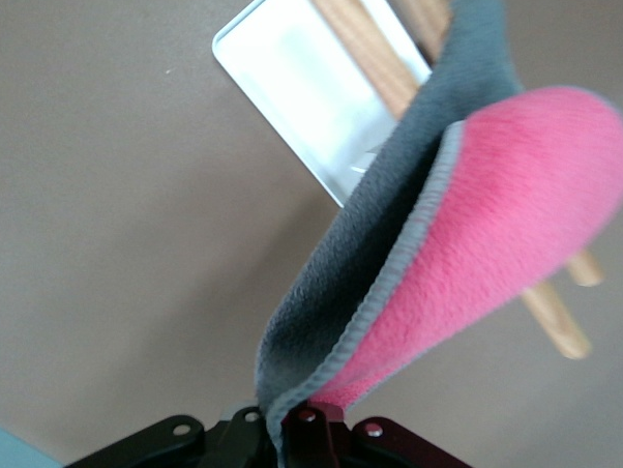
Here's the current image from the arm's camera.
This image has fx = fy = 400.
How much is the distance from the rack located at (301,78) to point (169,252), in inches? 5.7 in
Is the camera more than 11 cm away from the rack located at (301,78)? Yes
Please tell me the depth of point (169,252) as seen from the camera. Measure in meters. It's about 0.270 m away.
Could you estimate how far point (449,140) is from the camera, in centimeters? The camera is 14.0 cm from point (449,140).
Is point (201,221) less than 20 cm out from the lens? No
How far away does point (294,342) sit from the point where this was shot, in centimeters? I'd say 13.8 cm.
